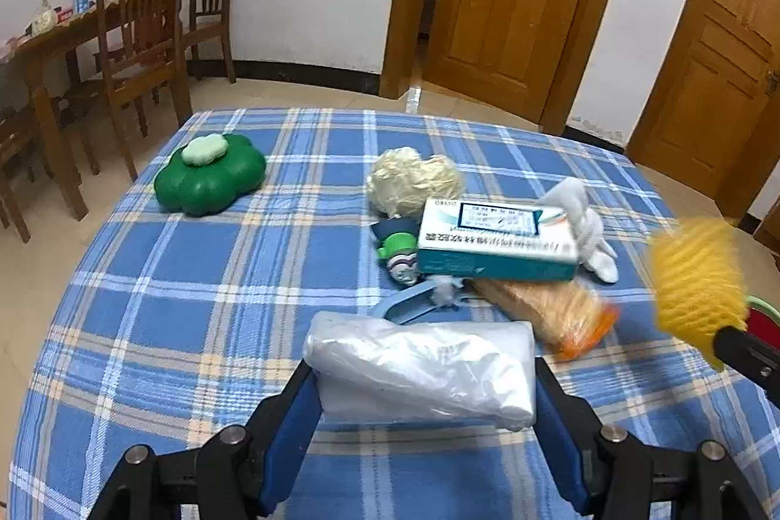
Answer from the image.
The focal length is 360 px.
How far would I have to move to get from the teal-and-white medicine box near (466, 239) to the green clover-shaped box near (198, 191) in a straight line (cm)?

The straight-line distance between the teal-and-white medicine box near (466, 239) and the green clover-shaped box near (198, 191) is 19.1 cm.

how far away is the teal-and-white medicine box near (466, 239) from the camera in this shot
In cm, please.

The estimated depth of the teal-and-white medicine box near (466, 239) from the camera is 19.5 cm.

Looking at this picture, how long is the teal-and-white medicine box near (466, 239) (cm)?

Along its longest axis, the teal-and-white medicine box near (466, 239) measures 8.9 cm.

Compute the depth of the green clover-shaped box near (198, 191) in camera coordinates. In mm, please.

The distance between the lens and the green clover-shaped box near (198, 191) is 218 mm.

